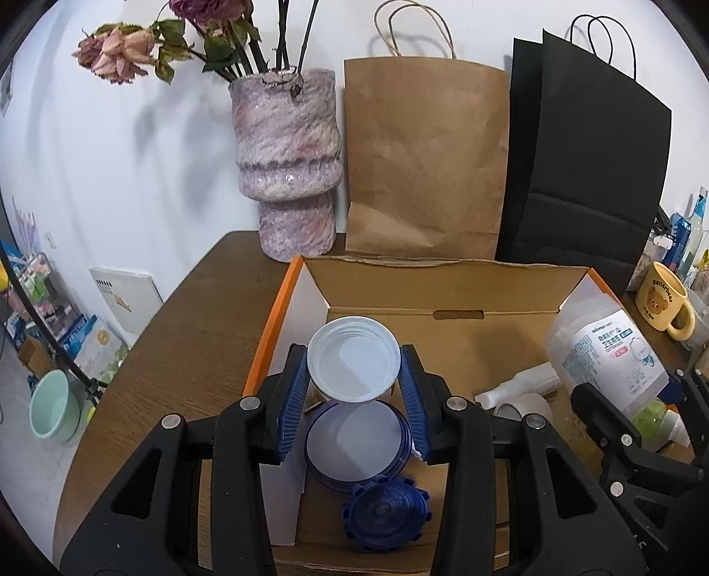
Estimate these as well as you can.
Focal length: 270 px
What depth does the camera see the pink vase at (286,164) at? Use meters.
0.260 meters
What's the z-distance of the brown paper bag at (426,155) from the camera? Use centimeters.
28.7 centimeters
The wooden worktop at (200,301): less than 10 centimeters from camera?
no
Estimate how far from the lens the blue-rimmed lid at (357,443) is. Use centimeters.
15.2 centimeters
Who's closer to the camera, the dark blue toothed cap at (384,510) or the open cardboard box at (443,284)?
the dark blue toothed cap
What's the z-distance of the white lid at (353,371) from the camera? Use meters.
0.109 meters
